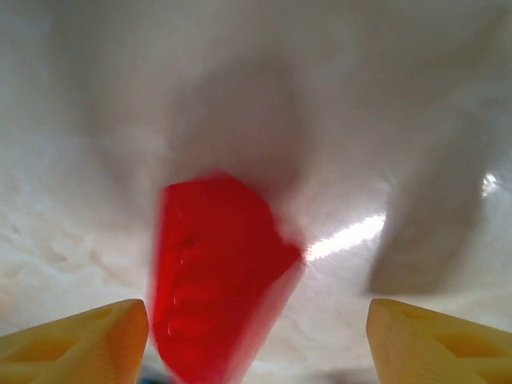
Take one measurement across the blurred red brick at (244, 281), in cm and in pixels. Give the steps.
Real size: about 4.3 cm
Edges: (155, 274), (293, 286)
Apparent size = sqrt((293 - 155)^2 + (286 - 274)^2) = 139 px
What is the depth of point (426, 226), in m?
0.08
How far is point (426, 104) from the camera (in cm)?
6.5
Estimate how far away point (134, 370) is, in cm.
8.6
